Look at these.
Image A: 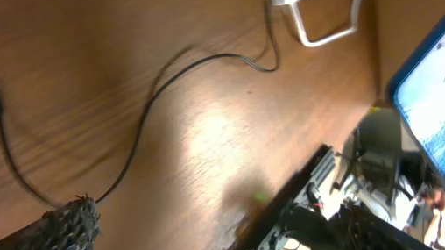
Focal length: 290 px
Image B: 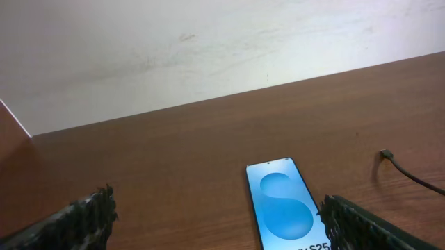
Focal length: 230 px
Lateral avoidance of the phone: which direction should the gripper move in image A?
left
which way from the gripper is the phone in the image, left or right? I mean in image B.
right
